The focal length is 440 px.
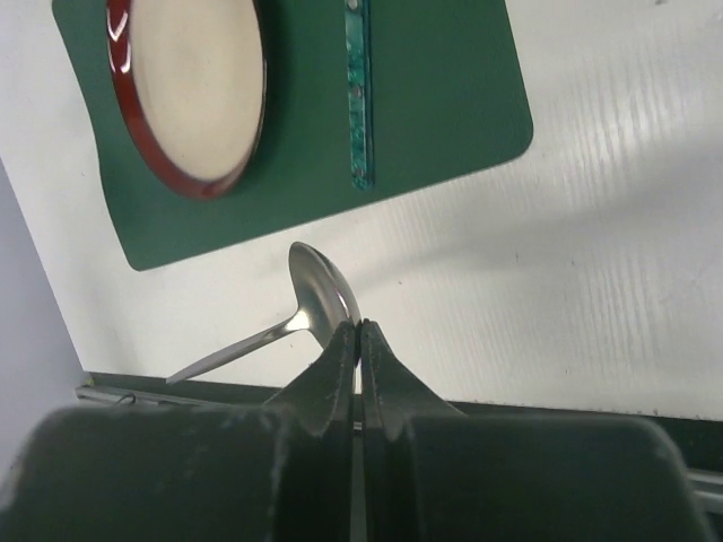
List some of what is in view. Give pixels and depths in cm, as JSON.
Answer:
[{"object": "spoon", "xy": [322, 294], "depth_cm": 13.8}]

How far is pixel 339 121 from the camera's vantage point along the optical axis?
0.897ft

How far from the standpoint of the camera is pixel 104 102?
446 millimetres

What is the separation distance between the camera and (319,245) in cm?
31.9

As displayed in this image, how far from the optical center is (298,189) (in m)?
0.312

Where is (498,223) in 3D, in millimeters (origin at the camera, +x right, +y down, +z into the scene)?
(72, -29, 232)

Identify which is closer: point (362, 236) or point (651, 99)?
point (651, 99)

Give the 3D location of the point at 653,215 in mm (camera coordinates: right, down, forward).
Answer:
(126, -27, 189)

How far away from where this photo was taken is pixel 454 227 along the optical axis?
249 mm

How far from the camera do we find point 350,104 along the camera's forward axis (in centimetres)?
25.8

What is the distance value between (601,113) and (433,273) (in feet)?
0.394

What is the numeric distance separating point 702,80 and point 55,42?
0.585 m

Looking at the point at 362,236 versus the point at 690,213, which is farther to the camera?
the point at 362,236

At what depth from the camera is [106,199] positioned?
19.17 inches

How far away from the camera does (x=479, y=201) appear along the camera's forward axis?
0.235m

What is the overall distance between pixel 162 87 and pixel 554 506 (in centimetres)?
41.5

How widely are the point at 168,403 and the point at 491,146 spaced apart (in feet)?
1.681

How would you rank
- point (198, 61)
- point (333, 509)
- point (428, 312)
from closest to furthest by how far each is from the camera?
point (333, 509) → point (428, 312) → point (198, 61)
